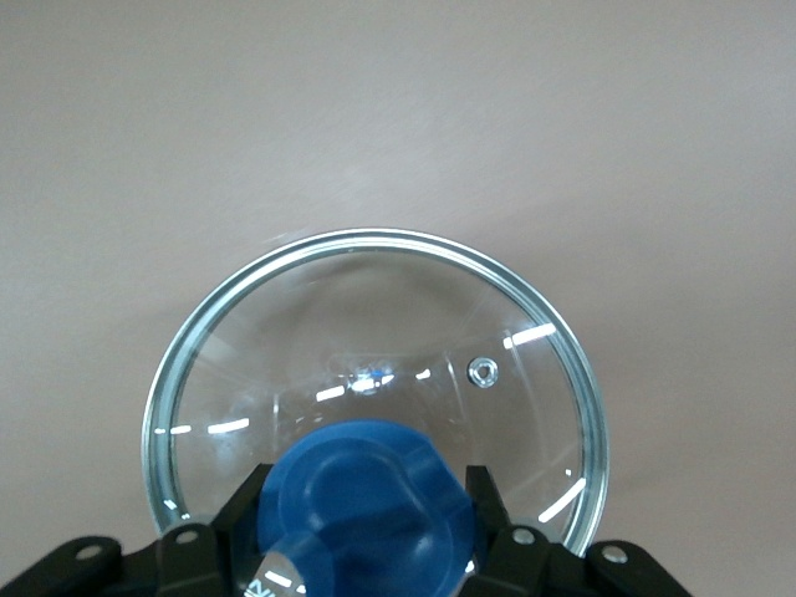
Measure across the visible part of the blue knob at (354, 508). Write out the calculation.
Physical span ≈ 6.0 cm
Opposite edges: (259, 508), (472, 508)
Span in the image = 472 − 259 = 213 px
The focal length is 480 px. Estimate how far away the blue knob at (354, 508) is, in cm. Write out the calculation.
Distance from the camera = focal length × physical span / span in the image = 480 × 6.0 / 213 = 13.5 cm
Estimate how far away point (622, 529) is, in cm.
29.2
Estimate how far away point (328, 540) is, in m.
0.129
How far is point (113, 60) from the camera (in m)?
0.245
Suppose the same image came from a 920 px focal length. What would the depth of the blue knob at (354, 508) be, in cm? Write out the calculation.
Distance from the camera = focal length × physical span / span in the image = 920 × 6.0 / 213 = 25.9 cm
